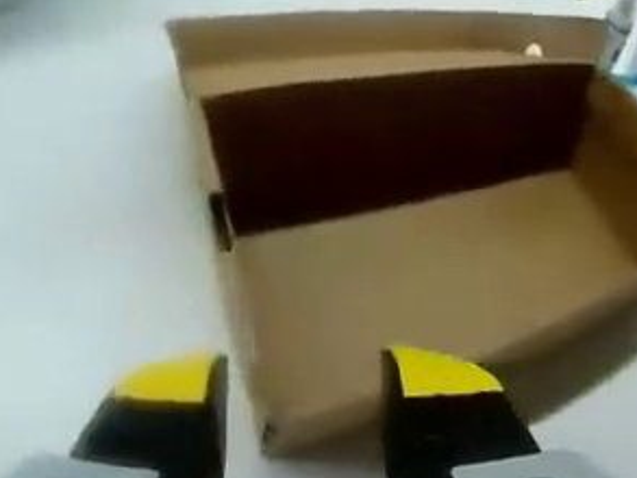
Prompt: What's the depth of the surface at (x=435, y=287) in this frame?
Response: 0.263 metres, roughly.

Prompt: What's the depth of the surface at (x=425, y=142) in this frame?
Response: 0.280 metres, roughly.

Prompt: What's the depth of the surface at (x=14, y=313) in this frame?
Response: 0.219 metres, roughly.

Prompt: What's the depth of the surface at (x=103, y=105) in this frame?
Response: 0.320 metres, roughly.

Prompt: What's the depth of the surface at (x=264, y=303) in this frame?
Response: 0.246 metres, roughly.

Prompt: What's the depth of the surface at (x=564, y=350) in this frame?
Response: 0.247 metres, roughly.

